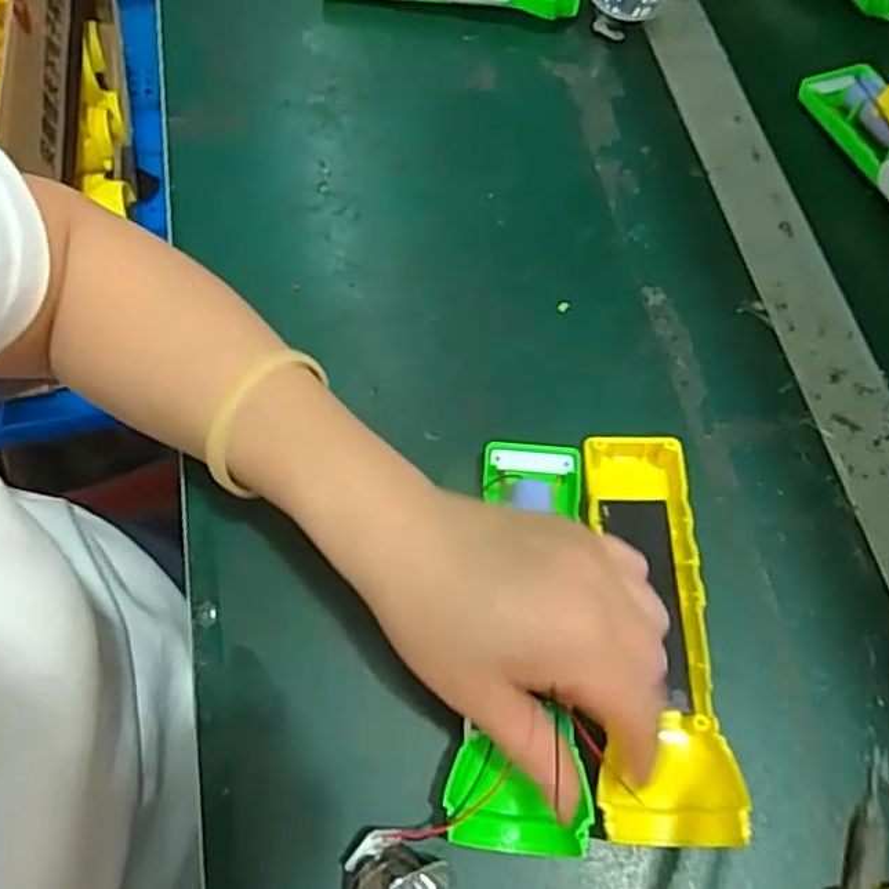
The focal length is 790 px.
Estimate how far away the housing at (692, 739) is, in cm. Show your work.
Edge pixels: (658, 435), (676, 848)
Actual size ≈ 17.0 cm
Size in pixels = √((676 − 658)² + (848 − 435)²) = 413 px
Depth = focal length × actual size / size in pixels = 790 × 17.0 / 413 = 32.5 cm
